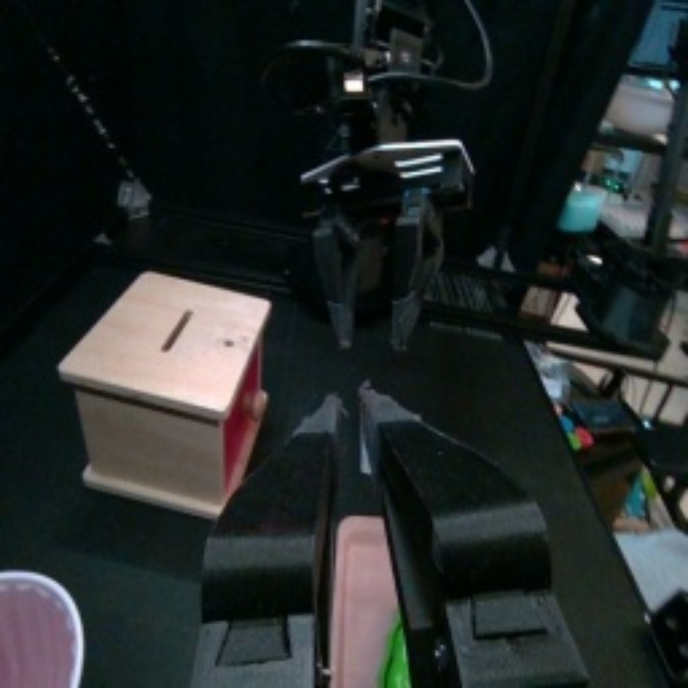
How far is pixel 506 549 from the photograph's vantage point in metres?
0.072

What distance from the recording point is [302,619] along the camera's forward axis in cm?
7.0

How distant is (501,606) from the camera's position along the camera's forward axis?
7.1cm

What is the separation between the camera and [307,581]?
7.0cm

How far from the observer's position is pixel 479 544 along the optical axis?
0.237ft

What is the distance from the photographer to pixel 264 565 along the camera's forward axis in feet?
0.231
